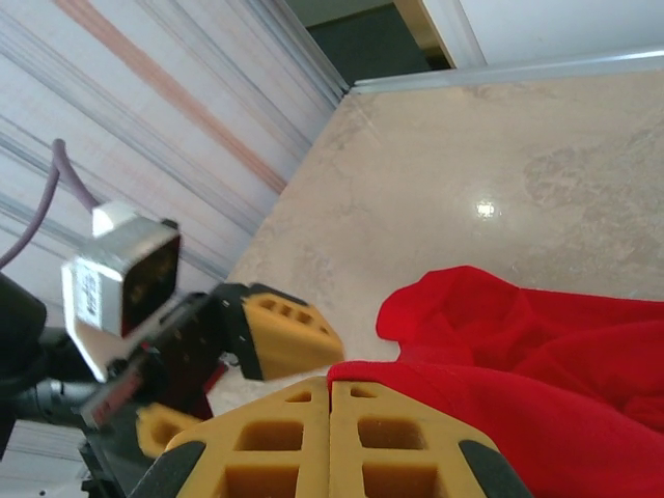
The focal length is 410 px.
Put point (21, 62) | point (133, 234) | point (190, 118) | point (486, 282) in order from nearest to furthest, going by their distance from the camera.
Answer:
point (133, 234) → point (486, 282) → point (21, 62) → point (190, 118)

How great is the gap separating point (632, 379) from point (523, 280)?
0.447 ft

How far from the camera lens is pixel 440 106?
2.133ft

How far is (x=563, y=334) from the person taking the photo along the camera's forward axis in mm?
357

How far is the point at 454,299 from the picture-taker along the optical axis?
1.451 ft

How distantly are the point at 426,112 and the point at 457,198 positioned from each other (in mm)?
202

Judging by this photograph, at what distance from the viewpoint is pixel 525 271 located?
43.0 centimetres

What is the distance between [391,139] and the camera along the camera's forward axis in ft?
2.241

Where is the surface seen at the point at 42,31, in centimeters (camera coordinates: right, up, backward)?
(-40.7, 30.4, -57.4)

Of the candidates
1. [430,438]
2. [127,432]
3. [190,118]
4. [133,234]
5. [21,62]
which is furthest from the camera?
[190,118]

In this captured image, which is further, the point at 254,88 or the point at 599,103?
the point at 254,88

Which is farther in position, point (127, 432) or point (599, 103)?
point (599, 103)

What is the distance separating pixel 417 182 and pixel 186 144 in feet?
1.385

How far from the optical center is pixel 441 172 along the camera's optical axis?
22.65 inches

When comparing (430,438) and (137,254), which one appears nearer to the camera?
(430,438)

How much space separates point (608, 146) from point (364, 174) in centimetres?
34.1

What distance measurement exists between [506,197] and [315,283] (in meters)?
0.290

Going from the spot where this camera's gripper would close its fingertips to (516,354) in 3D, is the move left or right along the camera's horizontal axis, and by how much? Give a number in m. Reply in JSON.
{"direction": "right", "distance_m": 0.170}

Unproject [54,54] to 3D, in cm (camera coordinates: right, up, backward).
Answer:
(-40.0, 27.9, -58.8)

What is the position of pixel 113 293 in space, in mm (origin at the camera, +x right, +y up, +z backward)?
(-91, -20, -171)

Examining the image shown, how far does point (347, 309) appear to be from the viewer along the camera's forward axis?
21.77 inches

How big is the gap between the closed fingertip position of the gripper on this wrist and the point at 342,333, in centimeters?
45.0

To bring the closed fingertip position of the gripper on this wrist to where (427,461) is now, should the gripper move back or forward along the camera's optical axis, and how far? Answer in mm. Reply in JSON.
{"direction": "back", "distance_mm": 35}

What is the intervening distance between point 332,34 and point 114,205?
3.211m

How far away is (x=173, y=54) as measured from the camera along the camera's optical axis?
2.255ft

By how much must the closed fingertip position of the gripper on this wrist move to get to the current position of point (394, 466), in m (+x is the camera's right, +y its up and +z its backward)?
(0.009, 0.002, 0.035)

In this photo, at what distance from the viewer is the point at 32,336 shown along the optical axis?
0.211 m
